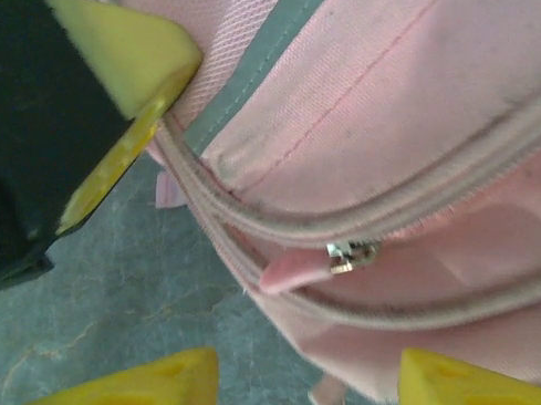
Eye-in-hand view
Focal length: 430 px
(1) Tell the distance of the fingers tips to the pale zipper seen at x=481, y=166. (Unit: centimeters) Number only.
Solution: 5.9
